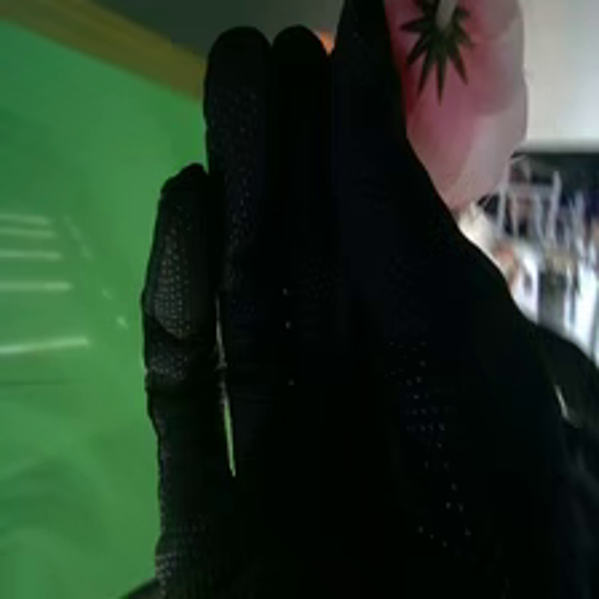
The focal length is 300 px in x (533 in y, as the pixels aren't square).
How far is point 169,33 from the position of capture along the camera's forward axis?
9.36 inches

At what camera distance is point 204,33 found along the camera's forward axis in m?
0.23

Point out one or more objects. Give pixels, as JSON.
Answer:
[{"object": "pink flower", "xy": [461, 100]}]

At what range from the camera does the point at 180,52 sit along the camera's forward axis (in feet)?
0.85

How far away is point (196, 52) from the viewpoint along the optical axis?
25.3 cm

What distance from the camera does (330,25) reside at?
19.1 centimetres
